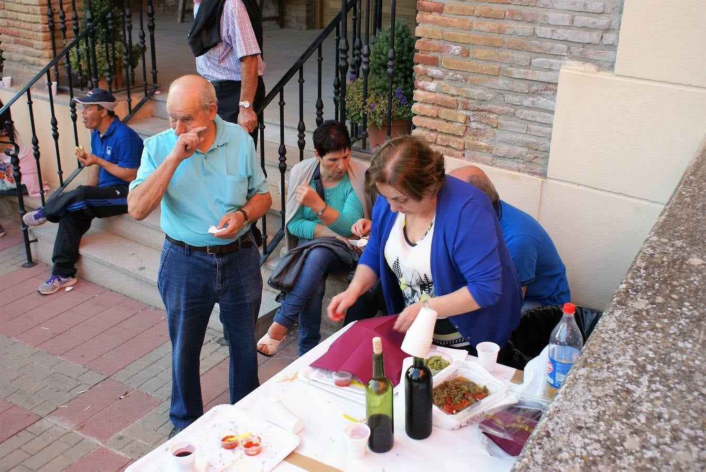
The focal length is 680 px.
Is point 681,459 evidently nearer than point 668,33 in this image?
Yes

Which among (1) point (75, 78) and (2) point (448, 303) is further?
(1) point (75, 78)

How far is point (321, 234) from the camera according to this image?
4227 millimetres

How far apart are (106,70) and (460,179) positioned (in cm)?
481

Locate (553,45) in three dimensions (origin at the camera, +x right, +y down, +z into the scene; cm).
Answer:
(113, -108, 387)

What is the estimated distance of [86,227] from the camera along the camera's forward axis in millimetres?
5723

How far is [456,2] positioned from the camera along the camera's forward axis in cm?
418

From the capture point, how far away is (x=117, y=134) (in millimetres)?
5473

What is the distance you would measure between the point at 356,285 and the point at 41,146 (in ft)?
17.6

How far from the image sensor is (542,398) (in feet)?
7.55

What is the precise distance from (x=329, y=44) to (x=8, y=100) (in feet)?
14.1

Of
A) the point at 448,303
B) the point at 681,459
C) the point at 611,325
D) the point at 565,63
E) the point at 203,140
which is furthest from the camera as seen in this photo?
the point at 565,63

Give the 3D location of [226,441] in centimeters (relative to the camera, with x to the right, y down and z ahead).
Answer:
(-42, 67, 225)

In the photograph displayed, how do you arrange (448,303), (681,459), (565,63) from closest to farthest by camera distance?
(681,459)
(448,303)
(565,63)

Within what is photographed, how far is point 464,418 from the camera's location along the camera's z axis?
2283mm

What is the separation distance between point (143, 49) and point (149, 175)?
402 cm

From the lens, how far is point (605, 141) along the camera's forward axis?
3.79 metres

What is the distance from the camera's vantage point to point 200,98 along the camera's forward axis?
3172mm

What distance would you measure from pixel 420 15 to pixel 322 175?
1.20 m

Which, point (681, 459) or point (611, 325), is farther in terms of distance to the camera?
point (611, 325)

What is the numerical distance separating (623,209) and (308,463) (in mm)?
2534

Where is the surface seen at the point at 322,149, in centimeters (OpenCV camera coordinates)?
(-18, -51, 406)

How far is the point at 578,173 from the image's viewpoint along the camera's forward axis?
3.94 meters
